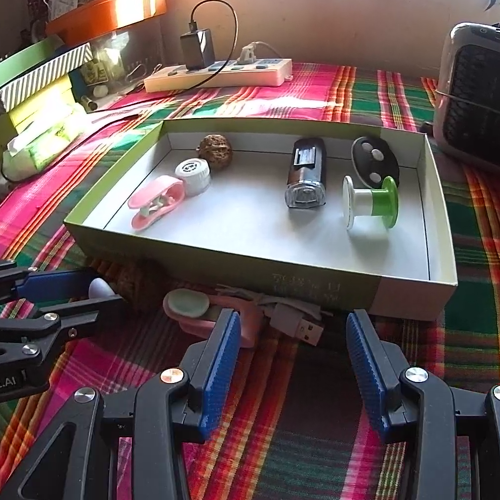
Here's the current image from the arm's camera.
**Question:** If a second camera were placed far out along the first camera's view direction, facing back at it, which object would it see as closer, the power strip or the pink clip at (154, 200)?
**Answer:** the power strip

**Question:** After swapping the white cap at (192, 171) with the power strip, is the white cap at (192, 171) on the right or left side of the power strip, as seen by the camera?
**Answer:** right

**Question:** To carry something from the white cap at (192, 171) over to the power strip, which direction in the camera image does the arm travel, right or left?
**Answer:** right

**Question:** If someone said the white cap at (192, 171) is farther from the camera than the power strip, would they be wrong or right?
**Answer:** wrong

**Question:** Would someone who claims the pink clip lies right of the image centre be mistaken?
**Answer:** yes

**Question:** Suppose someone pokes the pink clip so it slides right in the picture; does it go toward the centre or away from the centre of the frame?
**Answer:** toward the centre

